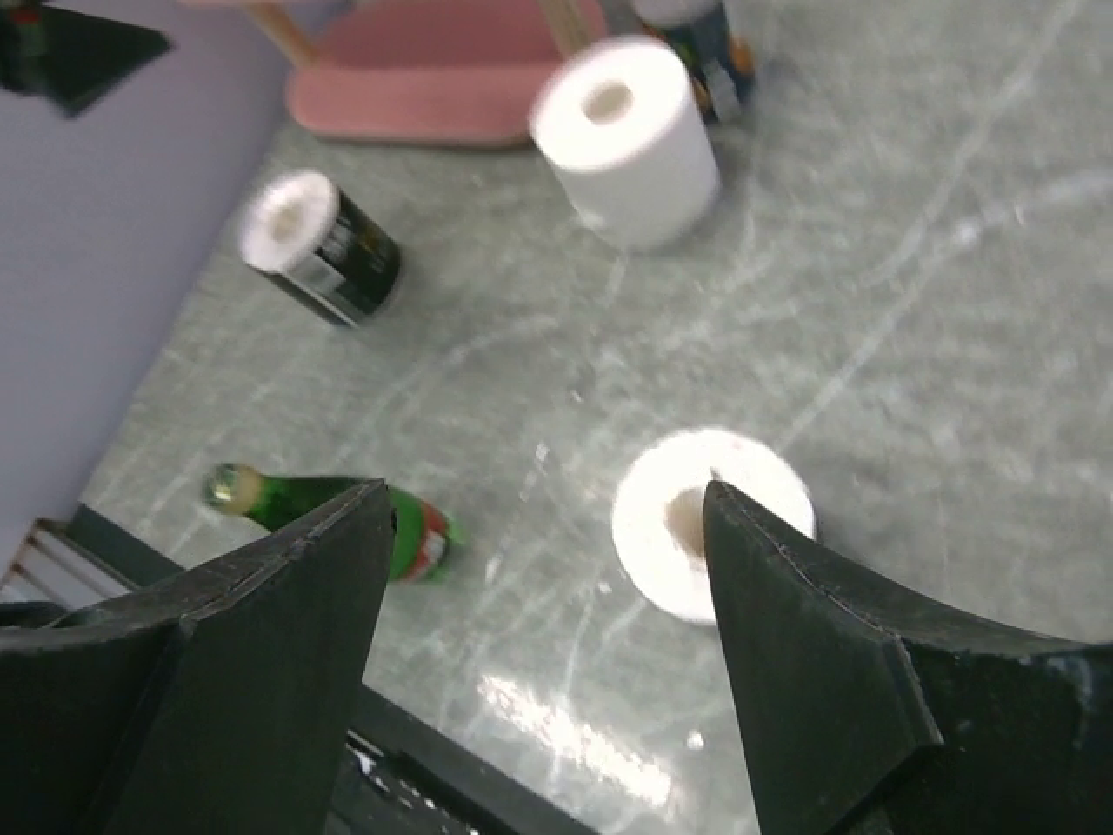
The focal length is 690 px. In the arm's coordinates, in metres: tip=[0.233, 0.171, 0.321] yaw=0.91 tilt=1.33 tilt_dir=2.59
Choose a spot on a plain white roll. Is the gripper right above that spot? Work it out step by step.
Plain white roll: pixel (616, 126)
Going straight down, the gripper lands at: (777, 644)
Error right in the picture: about -0.047 m
Error up in the picture: about 0.323 m
Picture right, in the arm's axes = (cos(yaw), sin(yaw)) = (cos(0.91), sin(0.91)) = (0.614, 0.790)
Picture up, in the arm's axes = (-sin(yaw), cos(yaw)) = (-0.790, 0.614)
Move = error right * picture right + error up * picture up = -0.047 * (0.614, 0.790) + 0.323 * (-0.790, 0.614) = (-0.284, 0.161) m
New position = tip + move = (0.233, 0.171) + (-0.284, 0.161) = (-0.051, 0.332) m
Distance to move = sqrt((-0.284)^2 + 0.161^2) = 0.326 m
Lined up (within 0.02 m)? 0.326 >= 0.02, so no
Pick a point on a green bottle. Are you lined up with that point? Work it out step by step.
Green bottle: pixel (272, 500)
Going straight down, the gripper lands at: (777, 644)
Error right in the picture: about -0.247 m
Error up in the picture: about 0.073 m
Picture right, in the arm's axes = (cos(yaw), sin(yaw)) = (cos(0.91), sin(0.91)) = (0.614, 0.790)
Picture up, in the arm's axes = (-sin(yaw), cos(yaw)) = (-0.790, 0.614)
Move = error right * picture right + error up * picture up = -0.247 * (0.614, 0.790) + 0.073 * (-0.790, 0.614) = (-0.209, -0.150) m
New position = tip + move = (0.233, 0.171) + (-0.209, -0.150) = (0.024, 0.021) m
Distance to move = sqrt((-0.209)^2 + (-0.150)^2) = 0.257 m
Lined up (within 0.02 m)? 0.257 >= 0.02, so no
